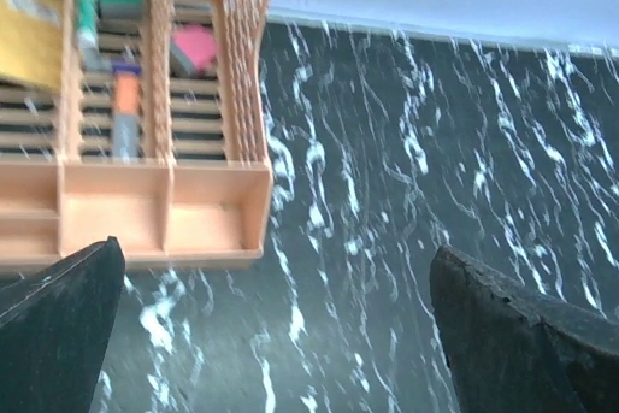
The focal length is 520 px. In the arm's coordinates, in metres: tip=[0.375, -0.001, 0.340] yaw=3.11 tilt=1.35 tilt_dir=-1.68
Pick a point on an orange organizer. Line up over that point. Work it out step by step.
Orange organizer: at (55, 214)
Where the gripper would land: (146, 371)
Offset right in the picture: about -0.085 m
Offset up in the picture: about 0.103 m
Picture right, in the arm's axes = (cos(yaw), sin(yaw)) = (cos(3.11), sin(3.11)) = (-1.000, 0.032)
Picture up, in the arm's axes = (-sin(yaw), cos(yaw)) = (-0.032, -1.000)
Move = offset right * picture right + offset up * picture up = -0.085 * (-1.000, 0.032) + 0.103 * (-0.032, -1.000) = (0.082, -0.106) m
Target = tip + move = (0.375, -0.001) + (0.082, -0.106) = (0.457, -0.107) m
Distance to move = sqrt(0.082^2 + (-0.106)^2) = 0.134 m
Lined up before moving (within 0.02 m)? 0.134 >= 0.02, so no
